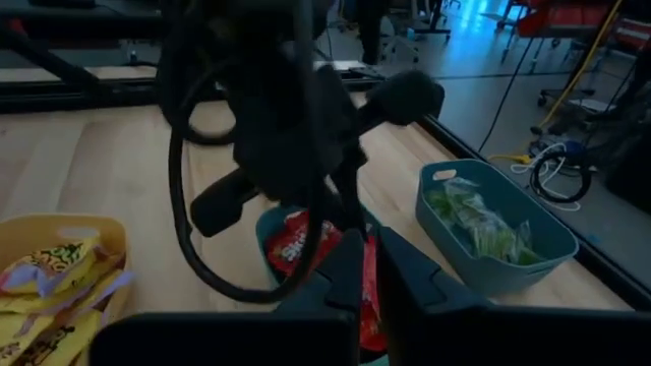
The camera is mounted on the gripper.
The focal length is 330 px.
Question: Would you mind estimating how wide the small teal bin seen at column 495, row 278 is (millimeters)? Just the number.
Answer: 158

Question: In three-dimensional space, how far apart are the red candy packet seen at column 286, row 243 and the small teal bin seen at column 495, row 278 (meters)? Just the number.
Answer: 0.188

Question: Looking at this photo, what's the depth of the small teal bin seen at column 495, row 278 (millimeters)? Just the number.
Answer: 291

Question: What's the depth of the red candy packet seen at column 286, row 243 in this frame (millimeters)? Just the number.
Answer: 288

